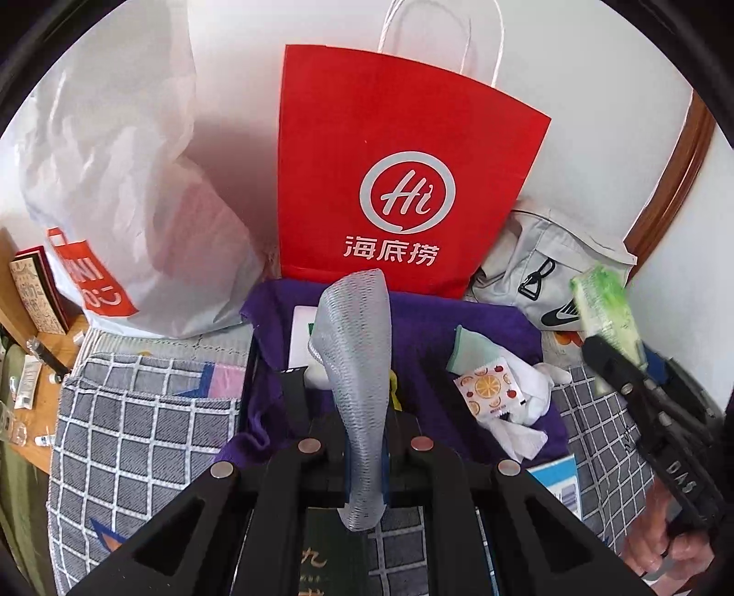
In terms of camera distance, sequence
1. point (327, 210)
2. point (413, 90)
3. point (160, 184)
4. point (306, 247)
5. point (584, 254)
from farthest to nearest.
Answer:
1. point (584, 254)
2. point (306, 247)
3. point (327, 210)
4. point (413, 90)
5. point (160, 184)

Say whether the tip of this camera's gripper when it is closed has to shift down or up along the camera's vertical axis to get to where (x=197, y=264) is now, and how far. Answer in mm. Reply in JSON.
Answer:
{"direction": "up", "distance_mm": 80}

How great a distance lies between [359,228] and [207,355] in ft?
0.668

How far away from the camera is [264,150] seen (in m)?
0.271

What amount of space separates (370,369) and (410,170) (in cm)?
18.9

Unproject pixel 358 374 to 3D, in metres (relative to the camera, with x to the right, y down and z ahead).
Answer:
(-0.001, 0.017, 0.084)

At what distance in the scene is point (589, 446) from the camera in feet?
0.884

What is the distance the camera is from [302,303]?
298mm

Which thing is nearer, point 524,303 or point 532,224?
point 532,224

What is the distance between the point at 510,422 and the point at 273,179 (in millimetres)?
390

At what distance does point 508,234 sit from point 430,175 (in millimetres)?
166

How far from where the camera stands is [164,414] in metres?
0.218

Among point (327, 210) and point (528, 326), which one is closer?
point (327, 210)

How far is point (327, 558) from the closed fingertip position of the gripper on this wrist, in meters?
0.125

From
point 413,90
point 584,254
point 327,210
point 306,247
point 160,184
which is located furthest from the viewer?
point 584,254

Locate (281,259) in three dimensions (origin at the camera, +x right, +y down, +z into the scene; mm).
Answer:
(-86, -63, 288)

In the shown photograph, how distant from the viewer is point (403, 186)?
0.724 ft

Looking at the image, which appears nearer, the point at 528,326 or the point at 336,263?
the point at 336,263

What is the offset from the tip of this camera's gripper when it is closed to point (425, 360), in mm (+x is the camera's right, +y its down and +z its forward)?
(71, 13, 181)

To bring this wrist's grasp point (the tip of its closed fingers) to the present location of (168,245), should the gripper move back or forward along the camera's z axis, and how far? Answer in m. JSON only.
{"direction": "forward", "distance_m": 0.031}

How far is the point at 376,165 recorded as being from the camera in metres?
0.205

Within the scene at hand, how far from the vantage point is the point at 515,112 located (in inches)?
6.37

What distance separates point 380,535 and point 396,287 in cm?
26.2

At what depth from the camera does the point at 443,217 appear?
0.818 ft

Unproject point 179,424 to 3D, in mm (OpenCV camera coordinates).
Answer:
(-177, 103, 217)

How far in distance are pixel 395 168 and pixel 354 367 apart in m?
0.187

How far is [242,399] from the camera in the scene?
0.712 feet
